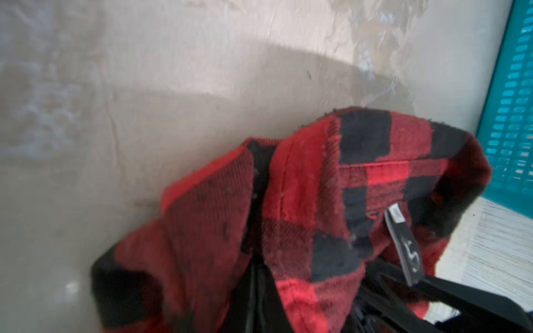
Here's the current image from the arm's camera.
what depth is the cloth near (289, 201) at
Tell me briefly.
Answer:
Maybe 73 mm.
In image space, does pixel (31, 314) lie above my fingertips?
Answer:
No.
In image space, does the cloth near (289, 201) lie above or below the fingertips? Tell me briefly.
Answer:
In the 2D image, the cloth near (289, 201) is above the fingertips.
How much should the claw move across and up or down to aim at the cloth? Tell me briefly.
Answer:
14 mm to the right and 42 mm up.
